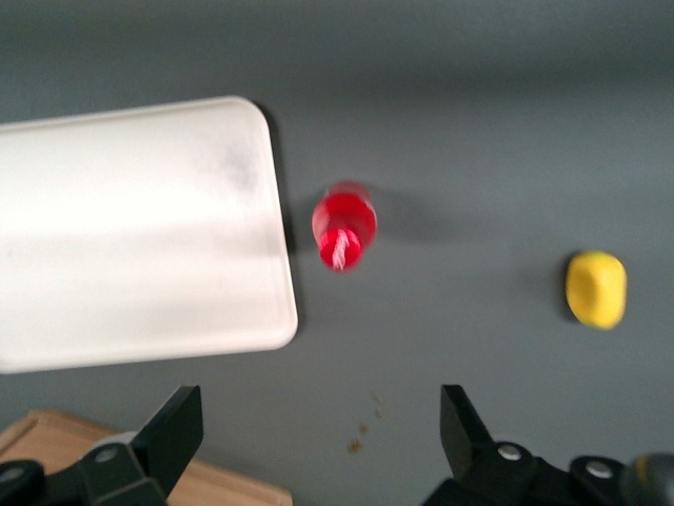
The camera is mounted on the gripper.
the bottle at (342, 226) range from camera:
25.6cm
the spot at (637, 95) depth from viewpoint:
39.4cm
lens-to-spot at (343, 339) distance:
46.5cm
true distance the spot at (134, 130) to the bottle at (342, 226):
27.8cm
